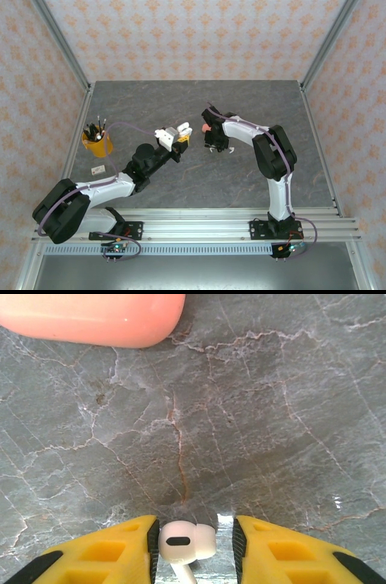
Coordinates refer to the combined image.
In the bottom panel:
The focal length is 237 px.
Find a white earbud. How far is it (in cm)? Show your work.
Pixel: (184, 540)
Edges: (159, 552), (215, 552)
Span in the image = 215 - 159 = 56 px
Real span ≈ 2.1 cm
Distance from the camera = focal length · real span / span in the image = 237 · 2.1 / 56 = 8.9 cm
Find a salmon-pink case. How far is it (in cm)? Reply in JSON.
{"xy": [90, 317], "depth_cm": 6.0}
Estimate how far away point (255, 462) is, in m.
0.084
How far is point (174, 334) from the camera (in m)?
0.076
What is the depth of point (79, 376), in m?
0.084
